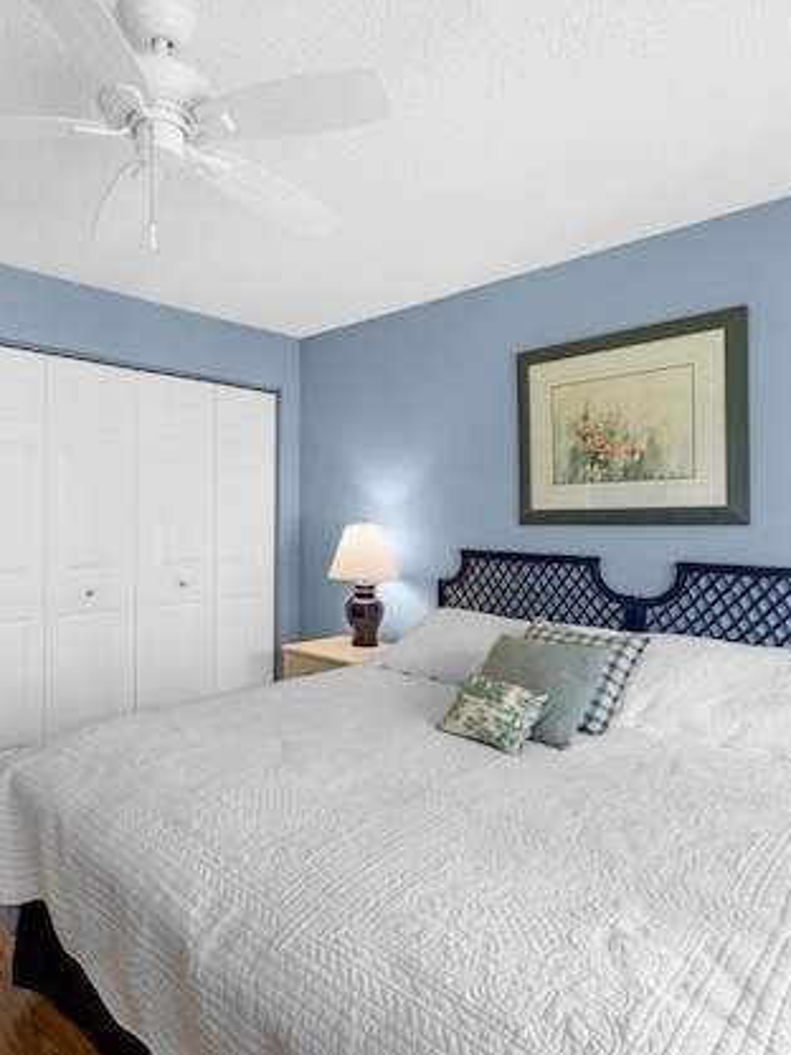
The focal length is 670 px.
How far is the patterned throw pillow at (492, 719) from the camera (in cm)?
200.6
